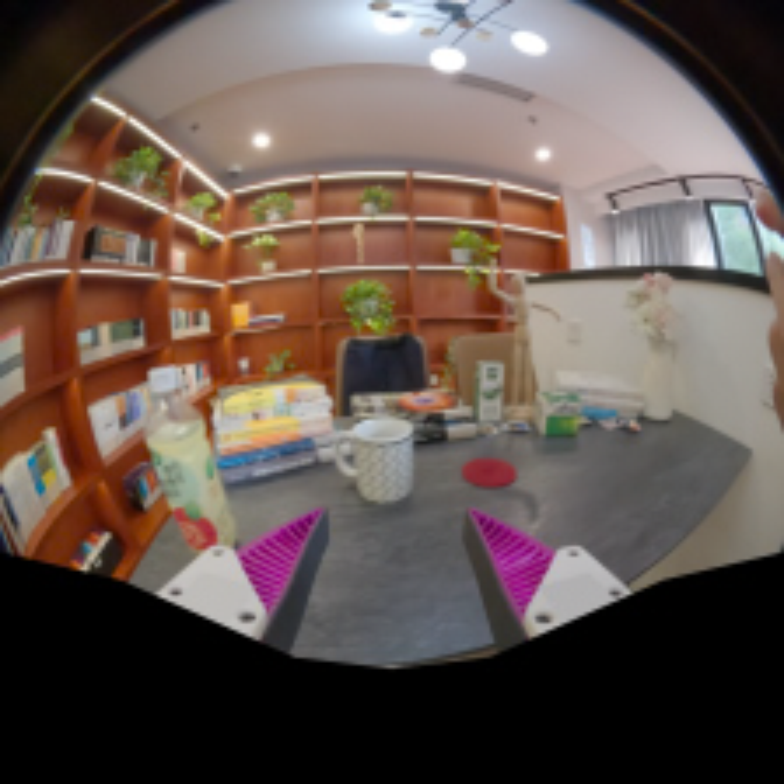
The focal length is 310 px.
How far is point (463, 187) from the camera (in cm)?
236.0
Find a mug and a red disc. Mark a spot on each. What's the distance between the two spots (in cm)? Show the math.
Mug: at (383, 449), depth ~ 36.7 cm
Red disc: at (488, 470), depth ~ 45.4 cm
Offset across the image ~ 17.0 cm
Depth offset = 45.4 - 36.7 = 8.7 cm
Total distance = sqrt(offset across the image**2 + depth offset**2) = sqrt(17.0**2 + 8.7**2) = 19.1 cm
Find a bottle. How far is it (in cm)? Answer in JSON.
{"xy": [183, 460], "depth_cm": 22.3}
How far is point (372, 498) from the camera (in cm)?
39.2
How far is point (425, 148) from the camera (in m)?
1.967
